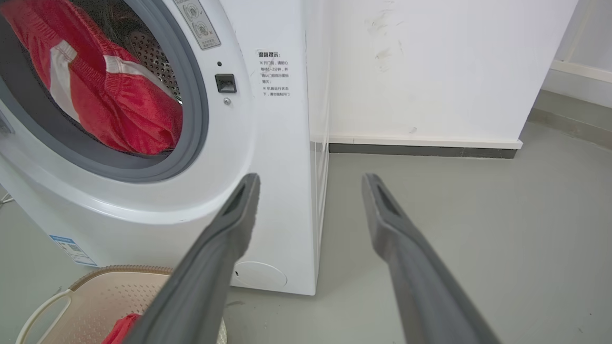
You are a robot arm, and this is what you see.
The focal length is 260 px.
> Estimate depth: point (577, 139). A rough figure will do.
The camera sees point (577, 139) at a depth of 100cm.
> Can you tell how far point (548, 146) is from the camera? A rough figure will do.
As far as I can tell, point (548, 146) is 97cm from the camera.
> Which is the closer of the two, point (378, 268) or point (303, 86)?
In the depth comparison of point (378, 268) and point (303, 86), the closer one is point (303, 86).
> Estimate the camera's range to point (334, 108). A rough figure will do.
In camera coordinates, point (334, 108) has a depth of 90cm.
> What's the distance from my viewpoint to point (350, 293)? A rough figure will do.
The distance between the camera and point (350, 293) comes out to 59cm.
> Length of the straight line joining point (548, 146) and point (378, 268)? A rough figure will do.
Straight-line distance, point (548, 146) to point (378, 268): 91cm.
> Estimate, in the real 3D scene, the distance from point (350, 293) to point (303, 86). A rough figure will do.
Point (303, 86) lies at a distance from point (350, 293) of about 49cm.
